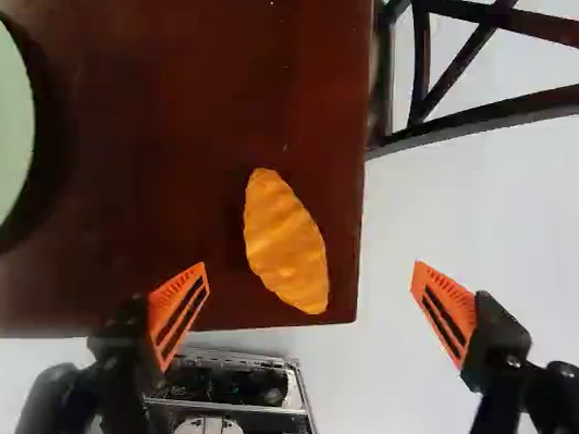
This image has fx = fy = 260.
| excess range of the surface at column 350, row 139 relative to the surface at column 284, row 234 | 45 mm |
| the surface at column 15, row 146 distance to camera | 209 mm |
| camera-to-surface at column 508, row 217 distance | 1101 mm |
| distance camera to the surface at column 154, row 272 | 242 mm |
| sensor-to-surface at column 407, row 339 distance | 1083 mm |
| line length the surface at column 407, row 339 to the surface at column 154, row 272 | 1154 mm |
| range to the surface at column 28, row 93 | 204 mm |
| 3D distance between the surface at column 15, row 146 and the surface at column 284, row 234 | 217 mm |
